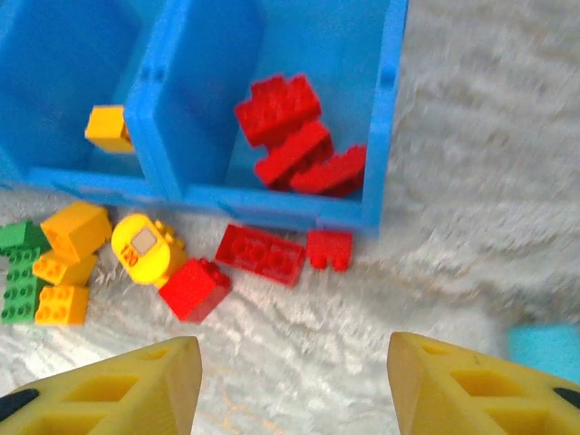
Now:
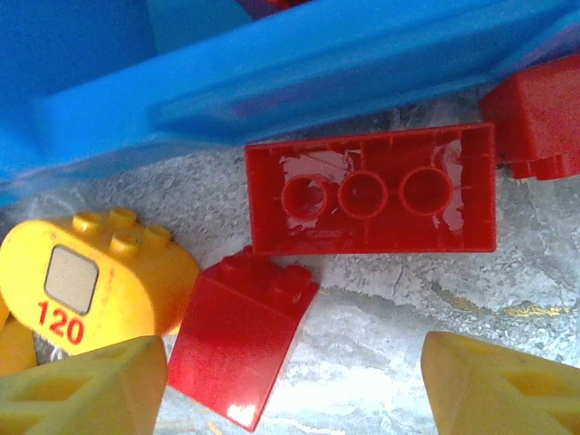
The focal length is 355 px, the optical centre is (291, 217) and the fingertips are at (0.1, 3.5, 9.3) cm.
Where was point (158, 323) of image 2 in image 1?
[167, 270]
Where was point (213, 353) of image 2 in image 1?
[182, 287]
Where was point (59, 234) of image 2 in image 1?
[149, 224]
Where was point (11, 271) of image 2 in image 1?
[121, 229]
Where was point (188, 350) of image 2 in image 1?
[174, 285]
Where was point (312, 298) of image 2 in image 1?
[227, 292]
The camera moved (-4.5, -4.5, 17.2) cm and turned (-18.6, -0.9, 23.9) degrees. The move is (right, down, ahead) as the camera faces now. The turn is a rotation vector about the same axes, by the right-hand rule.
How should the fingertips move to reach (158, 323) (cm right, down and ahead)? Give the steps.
Match in image 1: (167, 270)
Lens distortion: small
With the camera's turn undone = (167, 270) rotated by (18.6, 0.9, -23.9) degrees = (183, 201)
Parallax in y = 201 - 323 = -122 px
Pixels from centre = 201 - 217 = -16 px
Depth = (focal length * move down - pixels from centre * move ahead) / parallax = (355 * (-4.5) - (-16) * 17.2) / (-122) = (-1597.5 - (-275.2)) / (-122) = -1322.3 / (-122) = 10.8 cm
Right of the camera = (x - centre x) * depth / focal length = (158 - 291) * 10.8 / 355 = -4.0 cm
Down from the camera = (y - centre y) * depth / focal length = (323 - 217) * 10.8 / 355 = 3.2 cm
From the fingertips = (right, down, depth) - fingertips = (-4.0, 3.2, 10.8) - (0.1, 3.5, 9.3) = (-4.1, -0.3, 1.5) cm
Between the fingers? maybe
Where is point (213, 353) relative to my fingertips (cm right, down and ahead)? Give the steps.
Match in image 1: (182, 287)
Lens distortion: small
With the camera's turn undone = (182, 287) rotated by (18.6, 0.9, -23.9) degrees = (204, 210)
Parallax in y = 210 - 353 = -143 px
Pixels from centre = 210 - 217 = -7 px
Depth = (focal length * move down - pixels from centre * move ahead) / parallax = (355 * (-4.5) - (-7) * 17.2) / (-143) = (-1597.5 - (-120.4)) / (-143) = -1477.1 / (-143) = 10.3 cm
Right of the camera = (x - centre x) * depth / focal length = (213 - 291) * 10.3 / 355 = -2.3 cm
Down from the camera = (y - centre y) * depth / focal length = (353 - 217) * 10.3 / 355 = 3.9 cm
From the fingertips = (right, down, depth) - fingertips = (-2.3, 3.9, 10.3) - (0.1, 3.5, 9.3) = (-2.4, 0.4, 1.0) cm
Between the fingers? maybe
